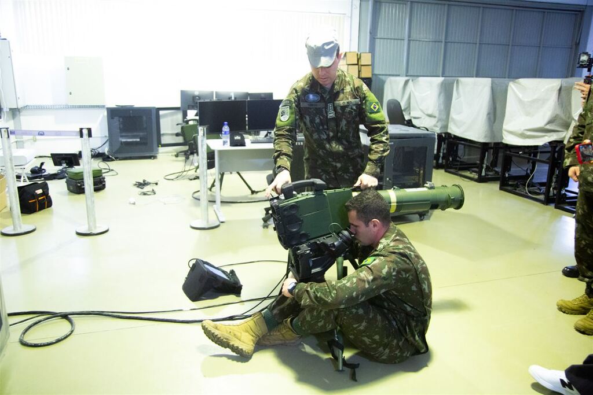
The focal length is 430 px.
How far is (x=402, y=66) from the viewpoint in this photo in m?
8.56

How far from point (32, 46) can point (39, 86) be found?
605 millimetres

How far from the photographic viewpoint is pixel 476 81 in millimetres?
5867

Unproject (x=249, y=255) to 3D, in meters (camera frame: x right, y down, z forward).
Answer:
(-0.36, 0.45, 3.37)

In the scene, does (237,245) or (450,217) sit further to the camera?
(450,217)

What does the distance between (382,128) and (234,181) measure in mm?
3680

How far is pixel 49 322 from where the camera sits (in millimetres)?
2377

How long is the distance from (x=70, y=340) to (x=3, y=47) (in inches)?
228

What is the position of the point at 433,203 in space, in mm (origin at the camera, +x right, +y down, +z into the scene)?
(905, 42, 2859)

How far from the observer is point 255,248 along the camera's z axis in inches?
139

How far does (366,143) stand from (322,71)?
177 centimetres

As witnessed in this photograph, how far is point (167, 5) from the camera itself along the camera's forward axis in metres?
7.20

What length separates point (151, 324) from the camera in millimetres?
2391

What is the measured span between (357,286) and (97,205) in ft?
12.3

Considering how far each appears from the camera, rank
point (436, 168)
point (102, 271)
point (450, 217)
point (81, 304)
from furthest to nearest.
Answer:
1. point (436, 168)
2. point (450, 217)
3. point (102, 271)
4. point (81, 304)

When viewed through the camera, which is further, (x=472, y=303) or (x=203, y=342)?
(x=472, y=303)

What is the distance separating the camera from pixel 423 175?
4383mm

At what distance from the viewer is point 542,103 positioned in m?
4.89

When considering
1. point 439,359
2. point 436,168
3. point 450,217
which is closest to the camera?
point 439,359

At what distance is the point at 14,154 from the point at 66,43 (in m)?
3.19

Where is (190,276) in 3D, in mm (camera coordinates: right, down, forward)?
(-655, 492, 2684)

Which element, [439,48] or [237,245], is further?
[439,48]

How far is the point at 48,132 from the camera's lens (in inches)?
135
